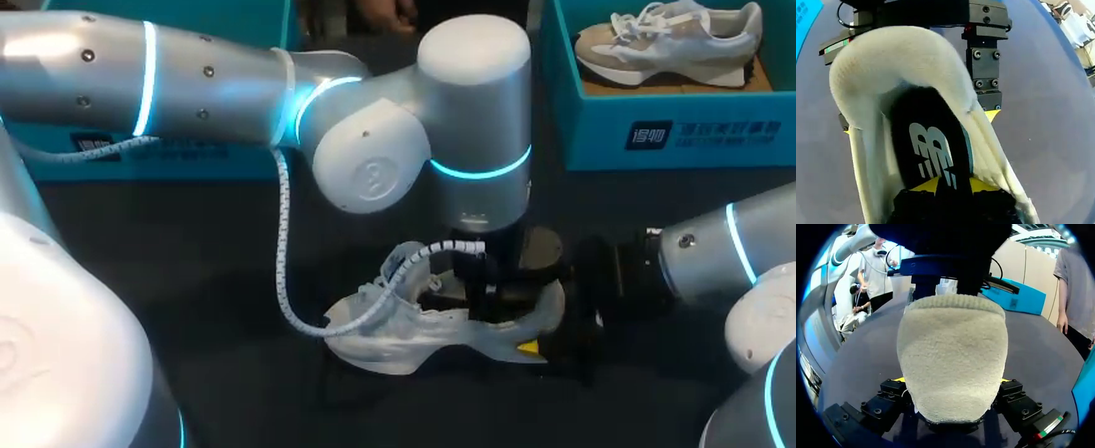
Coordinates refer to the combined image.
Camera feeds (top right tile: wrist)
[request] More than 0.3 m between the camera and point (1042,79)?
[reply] No.
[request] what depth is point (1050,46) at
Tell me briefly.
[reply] The depth at point (1050,46) is 0.195 m.
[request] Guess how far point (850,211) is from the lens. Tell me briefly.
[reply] Point (850,211) has a depth from the camera of 0.114 m.
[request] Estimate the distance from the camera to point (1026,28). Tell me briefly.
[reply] Looking through the camera, point (1026,28) is about 0.197 m away.
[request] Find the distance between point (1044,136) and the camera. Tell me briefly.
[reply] The distance between the lens and point (1044,136) is 0.152 m.
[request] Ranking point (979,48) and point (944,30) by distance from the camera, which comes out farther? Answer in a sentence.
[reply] Between point (979,48) and point (944,30), the greater distance from the camera belongs to point (944,30).
